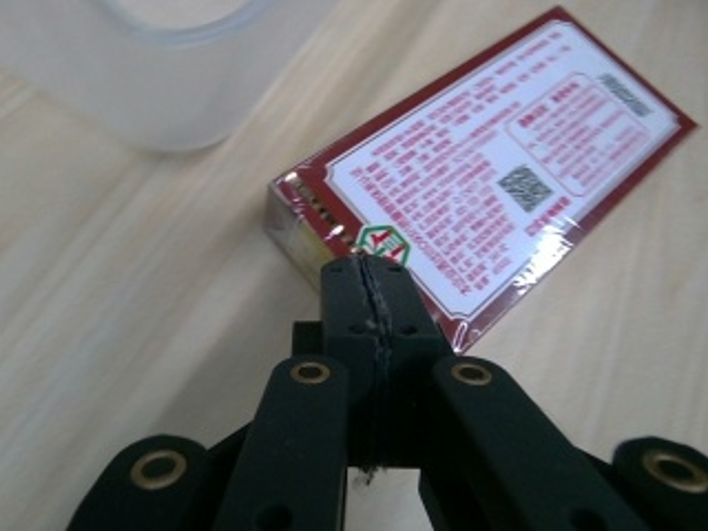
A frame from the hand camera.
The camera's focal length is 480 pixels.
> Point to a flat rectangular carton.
(481, 189)
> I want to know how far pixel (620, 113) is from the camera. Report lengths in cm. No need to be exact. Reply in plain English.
From the lens, pixel (620, 113) is about 15 centimeters away.
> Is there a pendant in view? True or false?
false
